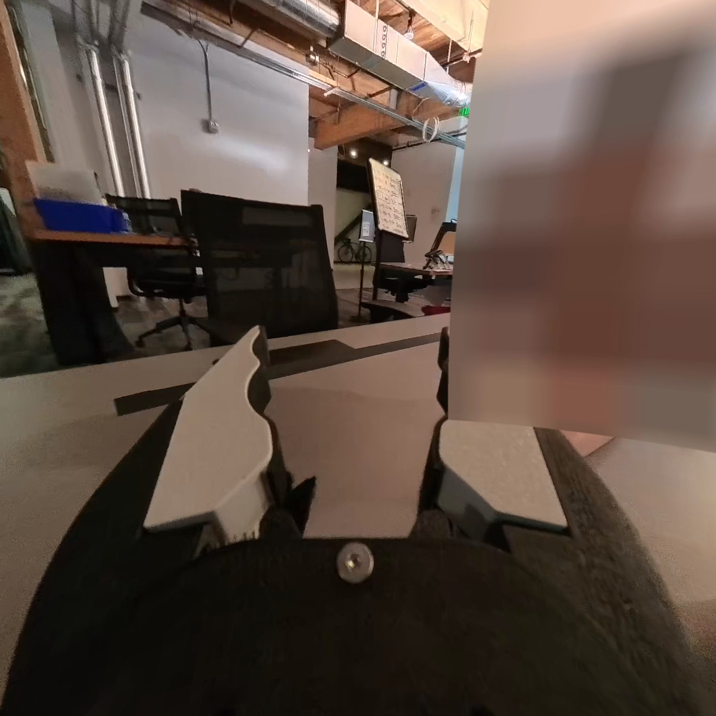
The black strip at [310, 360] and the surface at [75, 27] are 427.7 cm apart.
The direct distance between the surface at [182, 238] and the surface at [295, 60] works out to 433.7 cm.
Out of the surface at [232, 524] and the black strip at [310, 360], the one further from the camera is the black strip at [310, 360].
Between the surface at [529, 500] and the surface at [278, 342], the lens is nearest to the surface at [529, 500].
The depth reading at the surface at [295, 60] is 401.1 cm.
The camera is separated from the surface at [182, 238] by 135.6 cm.
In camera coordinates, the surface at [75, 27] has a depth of 261.9 cm.
